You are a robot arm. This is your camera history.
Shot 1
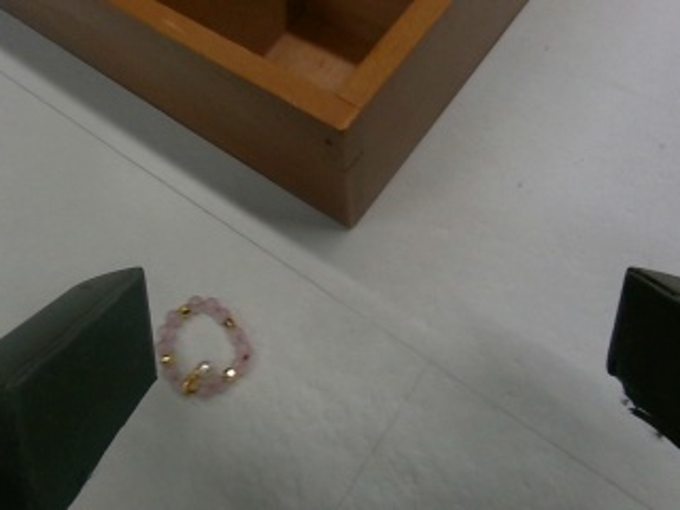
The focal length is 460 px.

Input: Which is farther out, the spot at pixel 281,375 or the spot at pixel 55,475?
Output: I'd go with the spot at pixel 281,375.
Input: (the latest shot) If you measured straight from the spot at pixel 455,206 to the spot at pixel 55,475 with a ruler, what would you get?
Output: Somewhere around 115 millimeters.
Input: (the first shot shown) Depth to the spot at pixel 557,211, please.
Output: 137 millimeters or so.
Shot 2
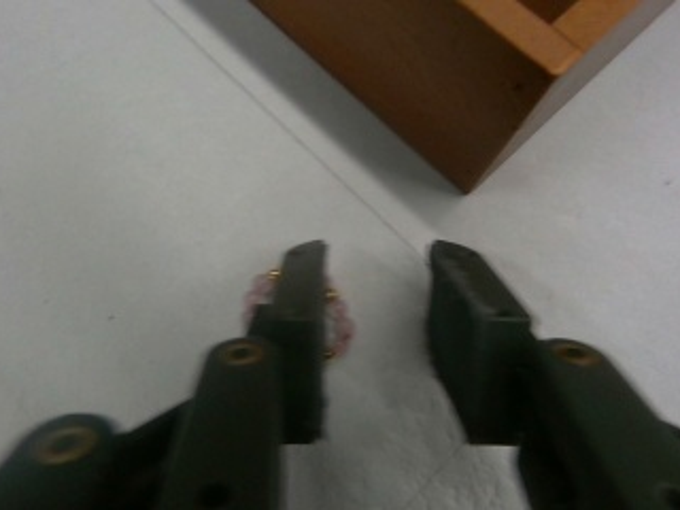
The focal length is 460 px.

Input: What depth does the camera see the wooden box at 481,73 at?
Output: About 80 millimeters from the camera.
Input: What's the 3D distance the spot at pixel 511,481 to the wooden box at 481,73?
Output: roughly 86 millimeters
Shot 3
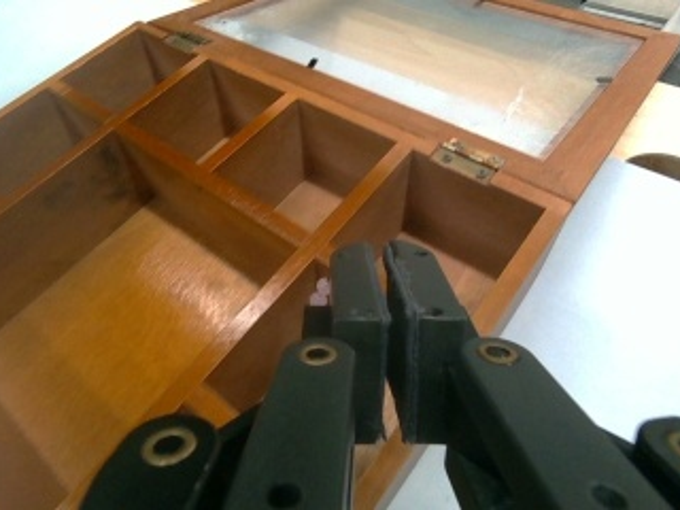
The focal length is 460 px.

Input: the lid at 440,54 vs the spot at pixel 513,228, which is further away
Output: The lid at 440,54 is more distant.
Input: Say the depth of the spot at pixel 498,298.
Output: Estimated at 148 millimeters.
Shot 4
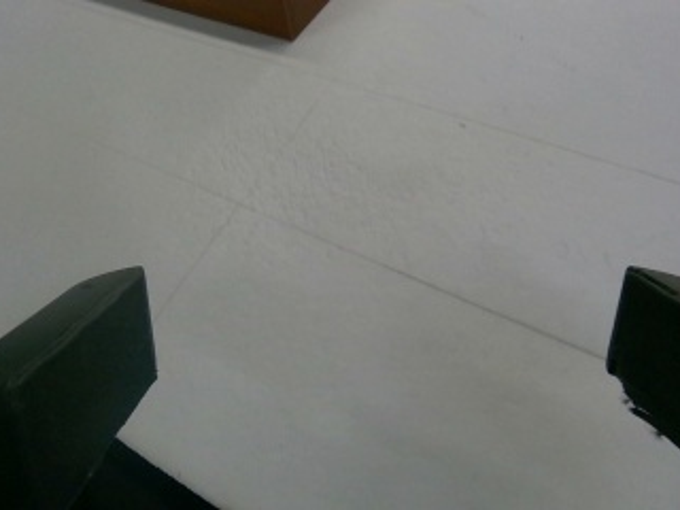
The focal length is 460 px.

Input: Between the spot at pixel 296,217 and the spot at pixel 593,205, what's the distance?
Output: roughly 133 millimeters
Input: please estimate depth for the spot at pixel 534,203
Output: The camera is 207 millimeters from the spot at pixel 534,203.
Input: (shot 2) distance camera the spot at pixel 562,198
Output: The camera is 119 millimeters from the spot at pixel 562,198.
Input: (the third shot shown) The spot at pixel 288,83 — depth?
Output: Maybe 220 millimeters.
